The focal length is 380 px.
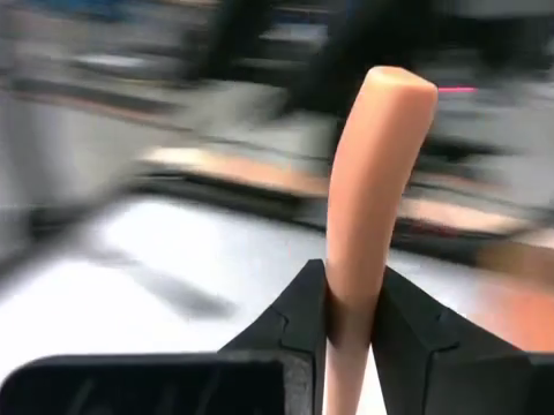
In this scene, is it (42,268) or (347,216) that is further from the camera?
(42,268)

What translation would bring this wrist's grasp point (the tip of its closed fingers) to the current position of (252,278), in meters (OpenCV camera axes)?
(-0.048, 0.061, 0.324)

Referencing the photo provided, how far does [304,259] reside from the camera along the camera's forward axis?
0.467 meters

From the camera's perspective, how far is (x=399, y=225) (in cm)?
52.6

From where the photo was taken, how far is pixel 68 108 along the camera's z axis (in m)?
2.896

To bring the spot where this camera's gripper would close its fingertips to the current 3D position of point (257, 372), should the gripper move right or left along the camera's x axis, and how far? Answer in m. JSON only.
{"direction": "left", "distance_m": 0.022}

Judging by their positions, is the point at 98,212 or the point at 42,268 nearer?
the point at 42,268

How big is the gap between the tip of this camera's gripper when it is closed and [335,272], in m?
0.026

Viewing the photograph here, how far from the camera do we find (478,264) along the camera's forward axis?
47.7cm

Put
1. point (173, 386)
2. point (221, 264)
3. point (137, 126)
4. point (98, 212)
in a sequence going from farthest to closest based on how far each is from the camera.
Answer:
point (137, 126)
point (98, 212)
point (221, 264)
point (173, 386)

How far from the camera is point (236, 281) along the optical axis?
42.7 cm

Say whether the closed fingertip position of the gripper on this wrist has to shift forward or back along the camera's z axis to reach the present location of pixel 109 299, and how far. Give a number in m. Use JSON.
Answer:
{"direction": "forward", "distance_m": 0.283}

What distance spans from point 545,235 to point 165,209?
508mm

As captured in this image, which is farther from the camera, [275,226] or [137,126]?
[137,126]

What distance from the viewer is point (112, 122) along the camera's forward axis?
9.067 feet

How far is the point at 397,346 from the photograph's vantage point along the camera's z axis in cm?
7.3

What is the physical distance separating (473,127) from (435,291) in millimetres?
570

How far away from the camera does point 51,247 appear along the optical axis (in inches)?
17.84

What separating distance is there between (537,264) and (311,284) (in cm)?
47.6

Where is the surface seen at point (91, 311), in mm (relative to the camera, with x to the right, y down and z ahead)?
(-178, 101, 377)

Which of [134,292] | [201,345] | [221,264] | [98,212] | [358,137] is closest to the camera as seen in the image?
[358,137]

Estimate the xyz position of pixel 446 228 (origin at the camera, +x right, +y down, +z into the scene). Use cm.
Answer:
(24.5, 3.1, 52.0)

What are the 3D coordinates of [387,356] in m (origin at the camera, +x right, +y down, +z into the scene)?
(0.024, 0.033, 0.080)

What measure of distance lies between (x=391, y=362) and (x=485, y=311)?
0.403 metres

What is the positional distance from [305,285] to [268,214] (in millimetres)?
459

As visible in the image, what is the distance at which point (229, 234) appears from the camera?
0.501 m

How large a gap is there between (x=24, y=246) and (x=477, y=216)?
609 millimetres
